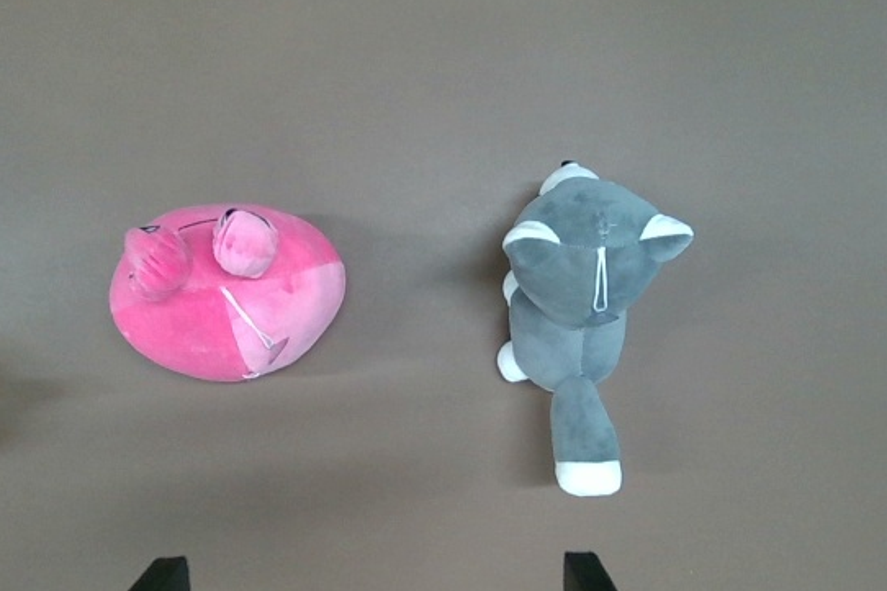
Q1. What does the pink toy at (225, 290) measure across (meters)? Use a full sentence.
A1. Measured across, the pink toy at (225, 290) comes to 0.180 metres.

